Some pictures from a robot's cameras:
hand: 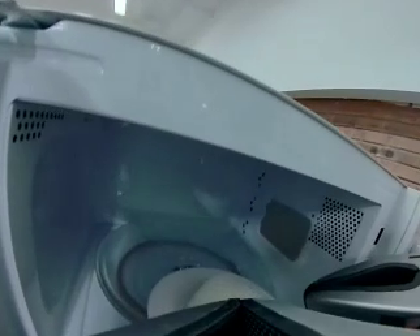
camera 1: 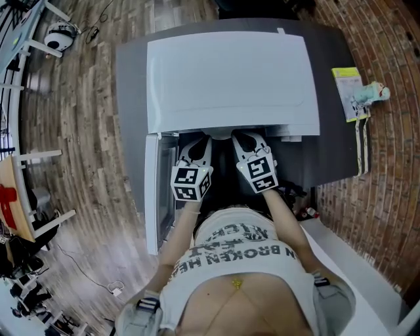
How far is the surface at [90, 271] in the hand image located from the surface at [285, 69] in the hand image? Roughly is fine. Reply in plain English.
They're about 54in apart.
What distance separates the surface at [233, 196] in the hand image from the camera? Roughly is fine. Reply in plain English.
Estimated at 16in.
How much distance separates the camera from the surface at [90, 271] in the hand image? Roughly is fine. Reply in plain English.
I'd say 8in.
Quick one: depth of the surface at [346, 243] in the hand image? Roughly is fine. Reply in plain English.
About 7in.
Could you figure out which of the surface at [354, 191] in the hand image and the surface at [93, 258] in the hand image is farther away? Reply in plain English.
Farther: the surface at [93, 258] in the hand image
